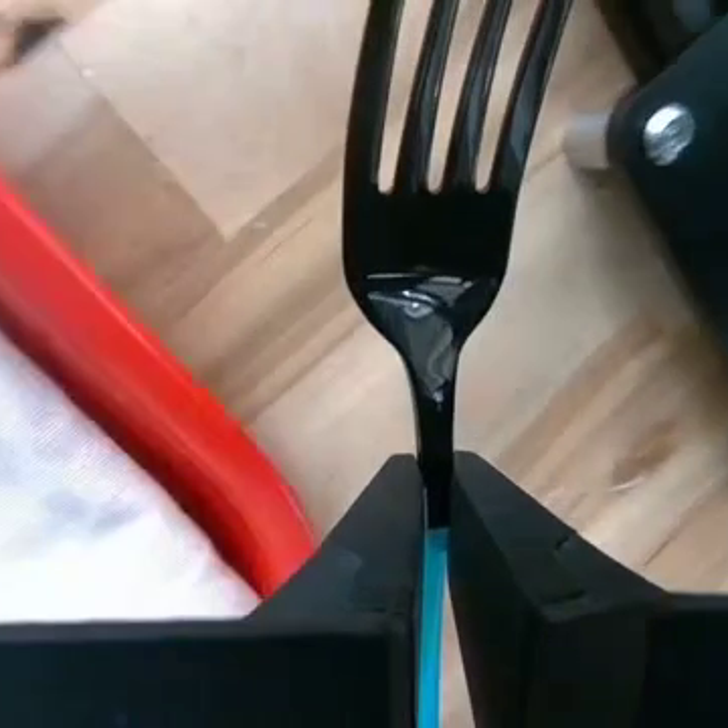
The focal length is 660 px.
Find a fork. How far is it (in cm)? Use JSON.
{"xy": [427, 235], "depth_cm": 9.6}
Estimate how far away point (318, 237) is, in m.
0.13
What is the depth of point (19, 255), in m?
0.10
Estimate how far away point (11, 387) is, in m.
0.12
